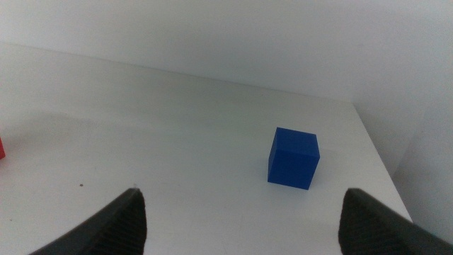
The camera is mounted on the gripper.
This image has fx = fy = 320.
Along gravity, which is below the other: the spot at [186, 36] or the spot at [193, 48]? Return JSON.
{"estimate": "spot at [193, 48]"}
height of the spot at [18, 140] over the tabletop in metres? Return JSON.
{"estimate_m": 0.000}
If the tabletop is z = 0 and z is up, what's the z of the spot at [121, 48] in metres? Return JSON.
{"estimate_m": 0.029}
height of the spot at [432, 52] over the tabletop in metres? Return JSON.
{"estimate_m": 0.123}
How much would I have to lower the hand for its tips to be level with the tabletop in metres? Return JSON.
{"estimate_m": 0.157}
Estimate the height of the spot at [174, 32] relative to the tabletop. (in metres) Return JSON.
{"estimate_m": 0.078}
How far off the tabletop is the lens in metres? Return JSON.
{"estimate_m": 0.245}
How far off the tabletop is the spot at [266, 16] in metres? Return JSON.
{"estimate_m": 0.134}
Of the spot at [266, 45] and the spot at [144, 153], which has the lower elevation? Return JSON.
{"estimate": "spot at [144, 153]"}
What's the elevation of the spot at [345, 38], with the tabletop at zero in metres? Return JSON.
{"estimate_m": 0.121}
